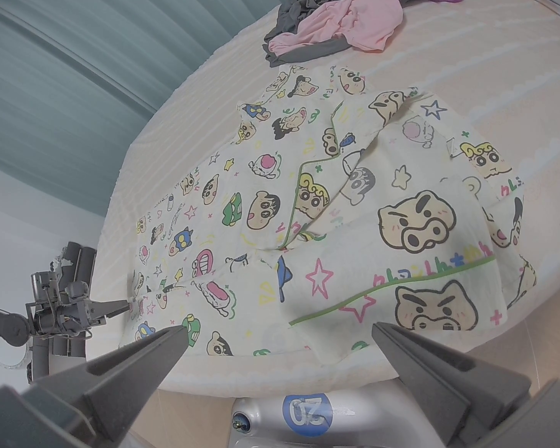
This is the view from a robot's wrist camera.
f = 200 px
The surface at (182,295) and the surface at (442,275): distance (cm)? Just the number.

28.3

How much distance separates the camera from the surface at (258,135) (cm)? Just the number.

29.4

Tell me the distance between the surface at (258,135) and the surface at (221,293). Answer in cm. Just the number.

23.3

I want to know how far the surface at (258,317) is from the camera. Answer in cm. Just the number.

17.9

